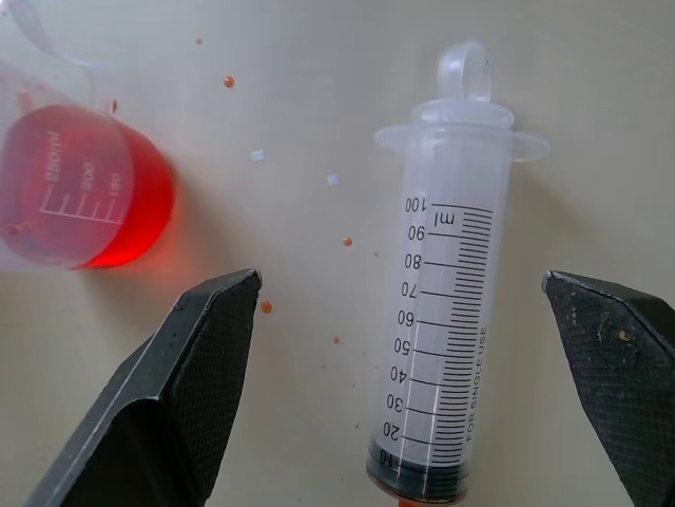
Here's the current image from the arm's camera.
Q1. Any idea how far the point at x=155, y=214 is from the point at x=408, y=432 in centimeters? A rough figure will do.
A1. 13

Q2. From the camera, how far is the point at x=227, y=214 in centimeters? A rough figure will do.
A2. 17

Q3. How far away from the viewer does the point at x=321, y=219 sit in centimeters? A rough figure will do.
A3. 17

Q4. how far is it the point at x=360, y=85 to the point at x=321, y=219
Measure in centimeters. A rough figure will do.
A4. 6

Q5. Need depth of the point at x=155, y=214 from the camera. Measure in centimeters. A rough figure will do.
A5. 17

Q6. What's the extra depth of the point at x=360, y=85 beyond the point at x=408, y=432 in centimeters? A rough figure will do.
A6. 3

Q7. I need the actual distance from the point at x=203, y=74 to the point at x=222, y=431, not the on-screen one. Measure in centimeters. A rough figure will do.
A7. 15

